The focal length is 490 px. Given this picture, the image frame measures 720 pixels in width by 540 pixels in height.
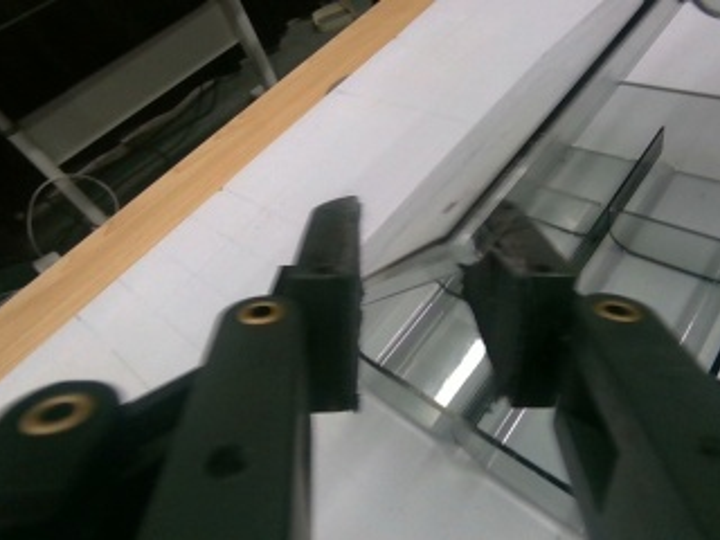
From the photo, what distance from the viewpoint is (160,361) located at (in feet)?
0.87

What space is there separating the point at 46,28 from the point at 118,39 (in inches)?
7.13

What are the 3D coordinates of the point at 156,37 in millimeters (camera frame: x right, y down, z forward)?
(-612, -703, 1503)

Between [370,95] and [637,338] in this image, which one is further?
[370,95]

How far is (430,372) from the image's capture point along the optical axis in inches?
8.36

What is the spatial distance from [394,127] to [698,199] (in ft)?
0.62

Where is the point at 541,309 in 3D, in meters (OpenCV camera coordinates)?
(0.030, 0.006, 0.078)

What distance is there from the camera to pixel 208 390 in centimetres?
6.2

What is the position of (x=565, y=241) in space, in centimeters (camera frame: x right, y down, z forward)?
(9.9, -1.4, 23.0)

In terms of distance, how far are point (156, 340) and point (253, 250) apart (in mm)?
73

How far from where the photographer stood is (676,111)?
0.711ft

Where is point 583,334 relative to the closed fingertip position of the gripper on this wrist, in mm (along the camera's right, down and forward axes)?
(23, 14, -36)

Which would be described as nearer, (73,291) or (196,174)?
(73,291)

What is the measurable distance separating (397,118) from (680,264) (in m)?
0.20

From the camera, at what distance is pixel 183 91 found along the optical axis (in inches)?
76.45

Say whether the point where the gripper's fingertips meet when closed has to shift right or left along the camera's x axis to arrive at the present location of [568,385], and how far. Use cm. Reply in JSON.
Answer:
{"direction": "right", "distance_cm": 2.3}

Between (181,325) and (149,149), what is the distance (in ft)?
5.82

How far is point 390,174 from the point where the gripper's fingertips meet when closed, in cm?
20.5

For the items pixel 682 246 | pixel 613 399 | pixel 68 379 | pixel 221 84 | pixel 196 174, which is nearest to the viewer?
pixel 613 399

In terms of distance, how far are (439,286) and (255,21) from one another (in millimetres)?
1961

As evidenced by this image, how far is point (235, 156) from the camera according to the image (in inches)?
16.01

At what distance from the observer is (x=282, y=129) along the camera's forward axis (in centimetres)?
41.1

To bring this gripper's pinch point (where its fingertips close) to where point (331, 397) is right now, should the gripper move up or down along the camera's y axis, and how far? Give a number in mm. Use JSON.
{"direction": "down", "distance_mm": 27}

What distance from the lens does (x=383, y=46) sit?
1.482 feet

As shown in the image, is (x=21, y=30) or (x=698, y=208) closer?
(x=698, y=208)

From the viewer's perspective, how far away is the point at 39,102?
1350 millimetres

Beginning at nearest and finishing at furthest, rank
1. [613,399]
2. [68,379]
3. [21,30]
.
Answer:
[613,399] → [68,379] → [21,30]
